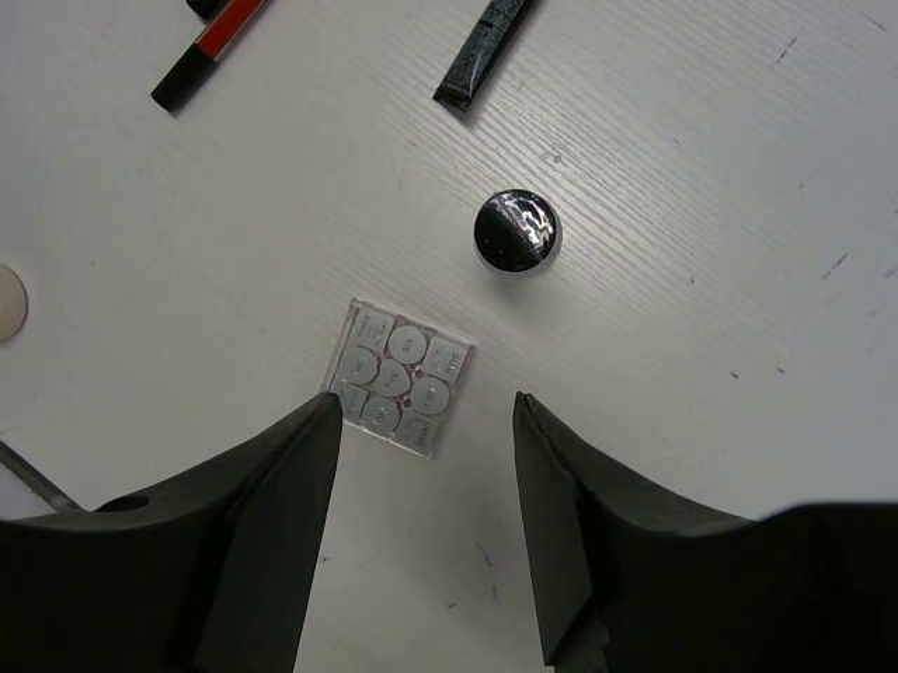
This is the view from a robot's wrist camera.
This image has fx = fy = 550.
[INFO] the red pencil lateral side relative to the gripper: Left.
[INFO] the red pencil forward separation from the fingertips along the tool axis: 223 mm.
